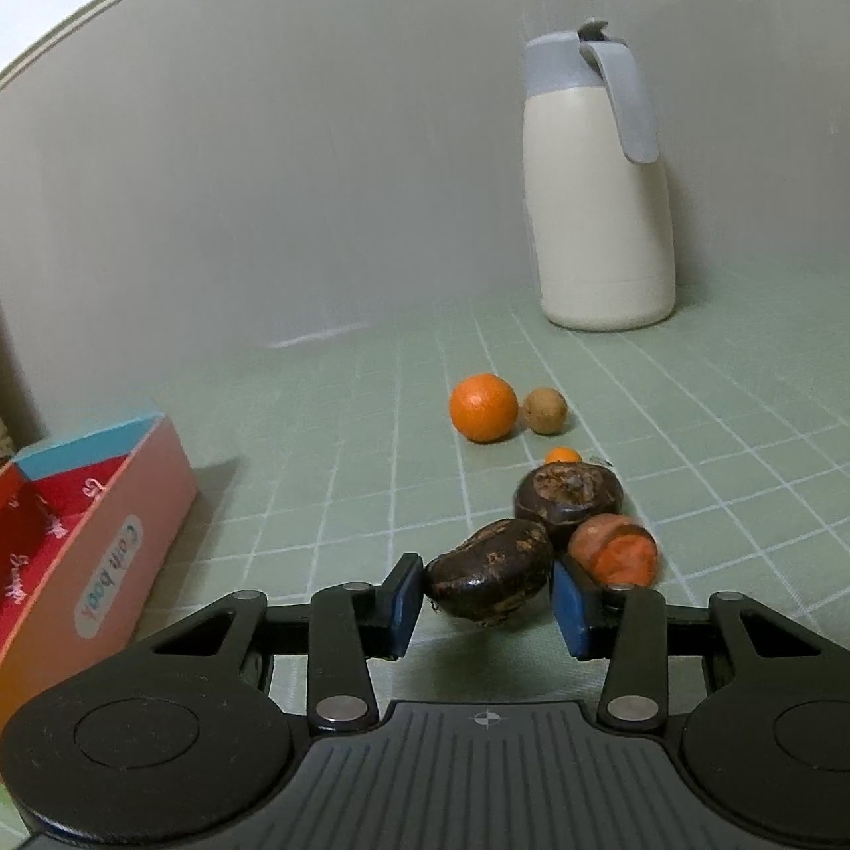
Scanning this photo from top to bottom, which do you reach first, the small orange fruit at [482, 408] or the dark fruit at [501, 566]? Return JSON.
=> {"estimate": "the small orange fruit"}
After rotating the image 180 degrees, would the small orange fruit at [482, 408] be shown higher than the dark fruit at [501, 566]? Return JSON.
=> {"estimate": "no"}
